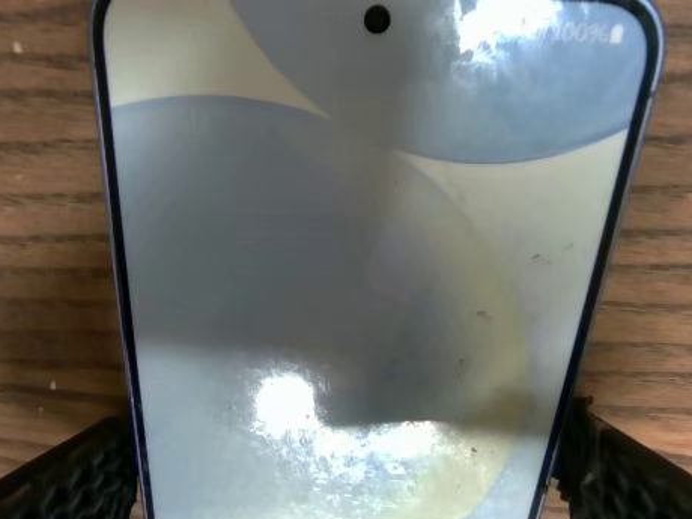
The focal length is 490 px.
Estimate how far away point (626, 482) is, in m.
0.074
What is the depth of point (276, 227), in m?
0.073
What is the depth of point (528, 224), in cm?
7.2
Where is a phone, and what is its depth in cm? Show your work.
Pixel: (363, 271)
Opposite edges: (118, 270), (603, 270)
Size in pixels = 603 - 118 = 485 px
Physical size ≈ 7.5 cm
Distance from the camera = focal length * physical size / size in pixels = 490 * 7.5 / 485 = 7.6 cm
